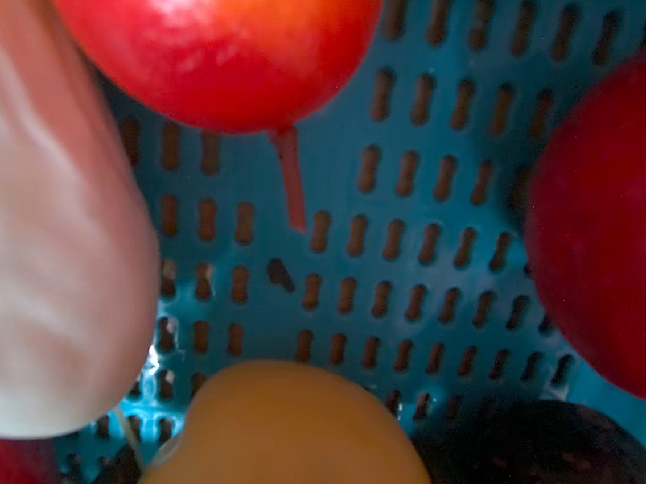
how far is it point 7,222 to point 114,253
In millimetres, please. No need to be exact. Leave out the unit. 15
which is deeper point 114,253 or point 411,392 point 411,392
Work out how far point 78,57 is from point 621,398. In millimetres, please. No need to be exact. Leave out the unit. 148
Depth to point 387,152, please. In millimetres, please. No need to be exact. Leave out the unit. 90
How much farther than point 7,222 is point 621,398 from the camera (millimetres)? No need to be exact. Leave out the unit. 70
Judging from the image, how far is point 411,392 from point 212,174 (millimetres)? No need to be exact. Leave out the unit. 78
